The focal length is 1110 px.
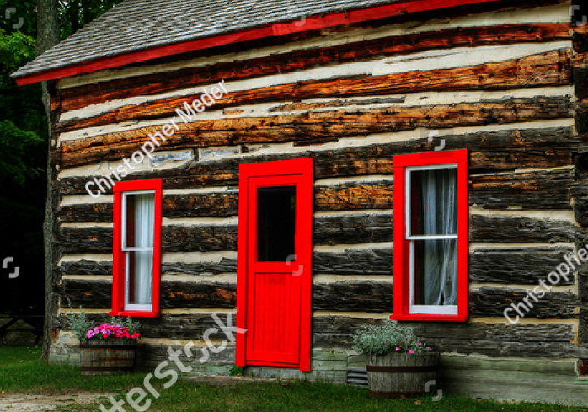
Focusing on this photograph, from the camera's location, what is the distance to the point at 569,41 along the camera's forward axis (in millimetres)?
10598

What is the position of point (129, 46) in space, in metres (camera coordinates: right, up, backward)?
(-2.21, 2.15, -15.33)

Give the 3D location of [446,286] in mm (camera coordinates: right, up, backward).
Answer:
(1624, -863, -11748)

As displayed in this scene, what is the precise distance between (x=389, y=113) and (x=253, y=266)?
2.76 meters

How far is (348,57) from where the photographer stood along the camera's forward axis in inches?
498

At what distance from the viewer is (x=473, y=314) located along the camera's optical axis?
11.3 meters

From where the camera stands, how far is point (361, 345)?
11557 mm

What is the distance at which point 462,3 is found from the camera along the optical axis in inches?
438

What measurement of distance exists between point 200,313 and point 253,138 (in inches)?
93.7

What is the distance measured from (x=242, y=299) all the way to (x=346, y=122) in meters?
2.70

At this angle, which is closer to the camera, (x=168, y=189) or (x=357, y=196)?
(x=357, y=196)

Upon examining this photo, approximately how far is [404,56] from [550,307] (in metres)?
3.27

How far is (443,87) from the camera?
458 inches

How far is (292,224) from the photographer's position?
13306 millimetres

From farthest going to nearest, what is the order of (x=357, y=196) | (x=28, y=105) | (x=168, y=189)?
(x=28, y=105) → (x=168, y=189) → (x=357, y=196)

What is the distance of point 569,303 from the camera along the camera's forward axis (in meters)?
10.4

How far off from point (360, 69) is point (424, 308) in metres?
2.80

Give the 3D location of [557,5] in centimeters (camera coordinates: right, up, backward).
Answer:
(257, 197, -1065)

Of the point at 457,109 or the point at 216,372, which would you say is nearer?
the point at 457,109

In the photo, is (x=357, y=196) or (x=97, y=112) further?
(x=97, y=112)

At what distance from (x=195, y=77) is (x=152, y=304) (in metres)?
3.05

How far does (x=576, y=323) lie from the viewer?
34.1ft

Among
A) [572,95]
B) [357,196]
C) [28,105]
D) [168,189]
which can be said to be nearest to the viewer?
[572,95]
